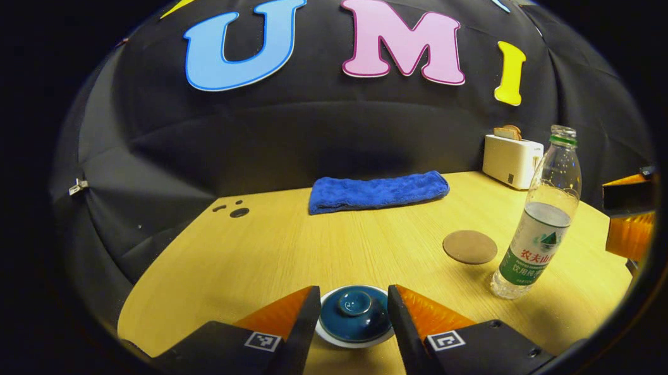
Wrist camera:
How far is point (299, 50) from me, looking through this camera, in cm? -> 37.0
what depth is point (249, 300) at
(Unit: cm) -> 21.3
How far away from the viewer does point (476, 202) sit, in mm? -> 394
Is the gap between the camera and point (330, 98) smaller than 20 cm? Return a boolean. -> False
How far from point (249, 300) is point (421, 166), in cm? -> 57.7
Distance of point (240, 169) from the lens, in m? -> 0.532
